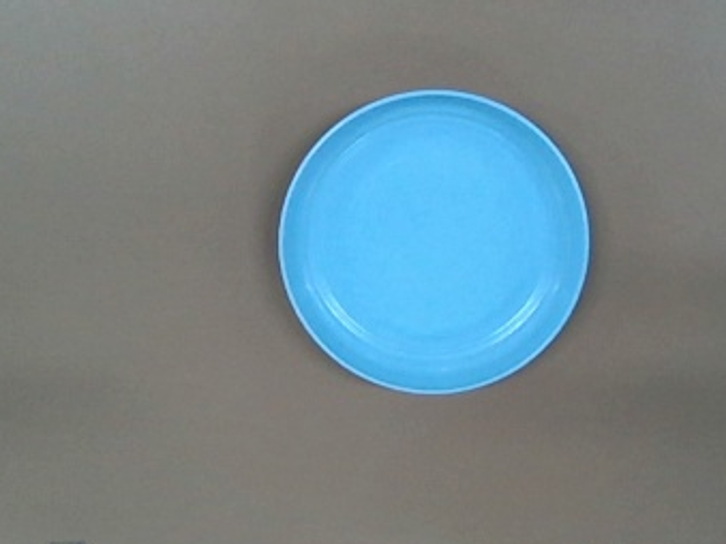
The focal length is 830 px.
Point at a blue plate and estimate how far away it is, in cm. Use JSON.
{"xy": [433, 243], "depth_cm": 54.7}
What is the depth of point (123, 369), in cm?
57.6
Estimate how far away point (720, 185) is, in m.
0.54
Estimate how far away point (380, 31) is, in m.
0.52
